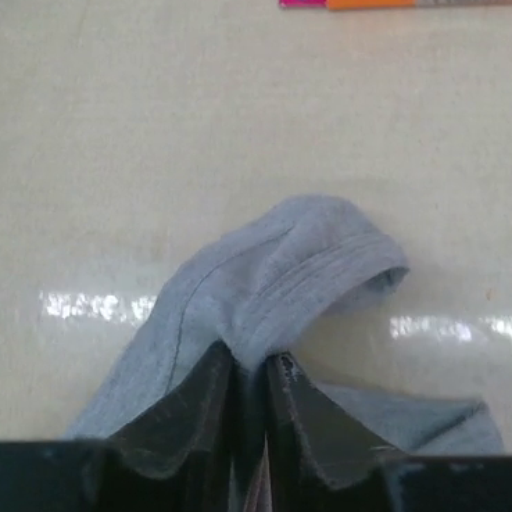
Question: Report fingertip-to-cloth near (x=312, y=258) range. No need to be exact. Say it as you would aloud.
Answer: thirty-two millimetres

